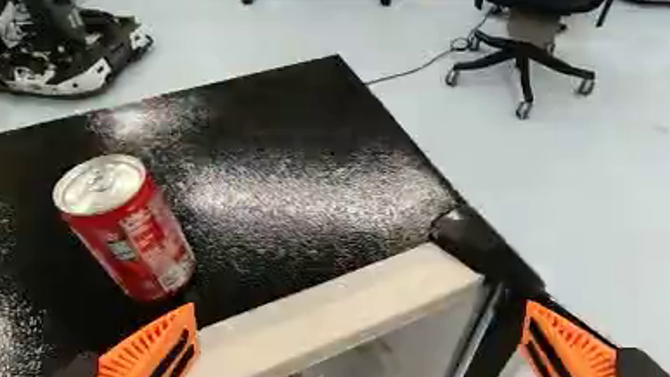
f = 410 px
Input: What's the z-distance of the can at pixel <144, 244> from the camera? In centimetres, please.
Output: around 27.7 centimetres
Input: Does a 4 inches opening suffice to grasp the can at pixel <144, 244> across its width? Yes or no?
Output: yes
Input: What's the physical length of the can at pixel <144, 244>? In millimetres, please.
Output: around 111 millimetres
